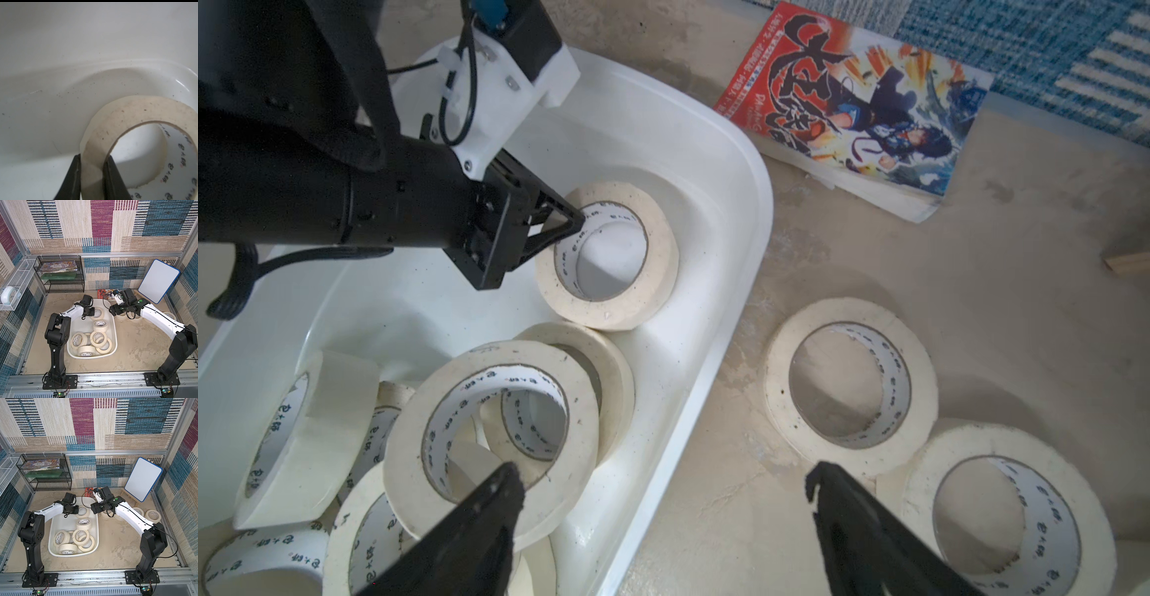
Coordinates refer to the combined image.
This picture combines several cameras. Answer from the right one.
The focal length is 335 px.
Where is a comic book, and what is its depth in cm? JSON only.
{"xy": [862, 97], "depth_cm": 30.2}
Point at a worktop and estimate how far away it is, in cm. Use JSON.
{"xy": [868, 248], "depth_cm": 29.0}
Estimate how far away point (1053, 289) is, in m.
0.27
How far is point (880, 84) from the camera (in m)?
0.30
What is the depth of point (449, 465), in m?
0.20
